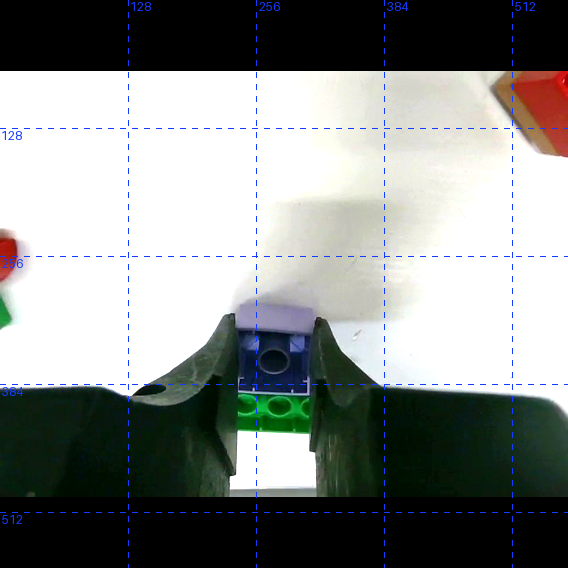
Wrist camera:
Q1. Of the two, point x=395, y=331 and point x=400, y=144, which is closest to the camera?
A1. Point x=400, y=144 is nearer the lens.

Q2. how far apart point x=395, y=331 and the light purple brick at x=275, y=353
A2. Just about 5.7 centimeters.

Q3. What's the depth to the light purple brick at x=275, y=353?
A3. 14.4 centimeters, roughly.

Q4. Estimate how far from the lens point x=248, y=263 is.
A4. Roughly 14.4 centimeters from the viewpoint.

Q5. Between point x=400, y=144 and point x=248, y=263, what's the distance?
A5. My estimate is 7.3 centimeters.

